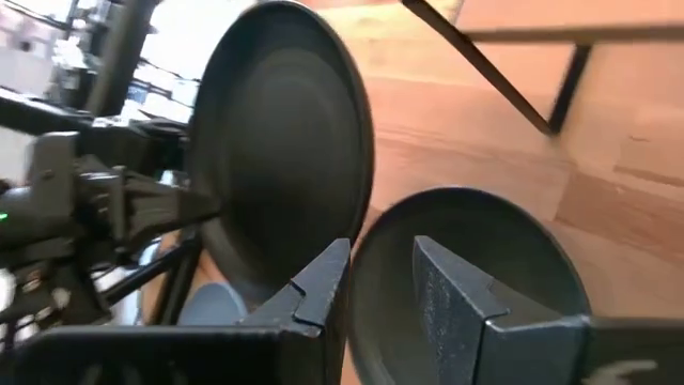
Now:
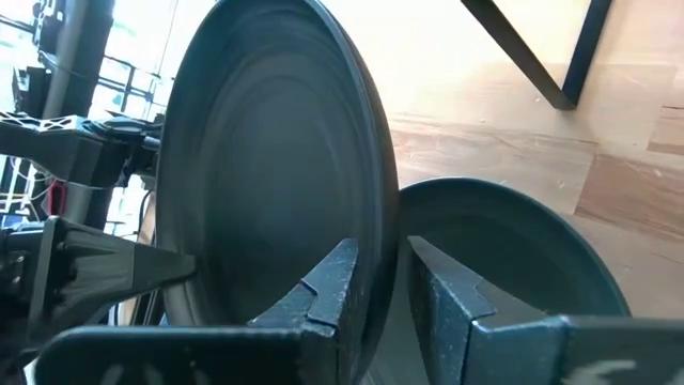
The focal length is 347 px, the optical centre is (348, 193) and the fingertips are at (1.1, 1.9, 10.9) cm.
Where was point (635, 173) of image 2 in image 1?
[602, 190]
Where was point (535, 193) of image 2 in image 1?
[522, 202]
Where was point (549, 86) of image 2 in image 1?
[533, 114]
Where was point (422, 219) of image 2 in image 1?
[427, 220]
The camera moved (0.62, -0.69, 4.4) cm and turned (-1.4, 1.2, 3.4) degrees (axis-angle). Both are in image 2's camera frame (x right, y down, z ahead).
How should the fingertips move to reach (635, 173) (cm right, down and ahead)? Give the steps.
In image 1: (602, 190)
Lens distortion: small
With the camera's turn undone = (602, 190) rotated by (1.4, -1.2, -3.4) degrees = (590, 167)
Parallax in x = 590 − 635 = -45 px
Pixels from centre = 590 − 348 = 242 px
Depth = (focal length × move right − pixels from centre × move ahead) / parallax = (347 × 0.62 − 242 × 4.4) / (-45) = (215.14 − 1064.8) / (-45) = -849.66 / (-45) = 18.9 cm
Right of the camera ≈ 15.8 cm
Down from the camera ≈ -1.1 cm
Offset = (right, down, depth) − fingertips = (15.8, -1.1, 18.9) − (1.1, 1.9, 10.9) = (14.7, -3.0, 8.0) cm
Would closing now pinch that exact spot? no
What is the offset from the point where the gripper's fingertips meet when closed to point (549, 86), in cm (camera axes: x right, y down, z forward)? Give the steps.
In image 1: (533, 114)
Lens distortion: small
With the camera's turn undone = (533, 114) rotated by (1.4, -1.2, -3.4) degrees = (520, 95)
Parallax in x = 520 − 549 = -29 px
Pixels from centre = 520 − 348 = 172 px
Depth = (focal length × move right − pixels from centre × move ahead) / parallax = (347 × 0.62 − 172 × 4.4) / (-29) = (215.14 − 756.8) / (-29) = -541.66 / (-29) = 18.7 cm
Right of the camera ≈ 11.0 cm
Down from the camera ≈ -5.8 cm
Offset = (right, down, depth) − fingertips = (11.0, -5.8, 18.7) − (1.1, 1.9, 10.9) = (9.9, -7.7, 7.8) cm
Would closing now pinch that exact spot? no
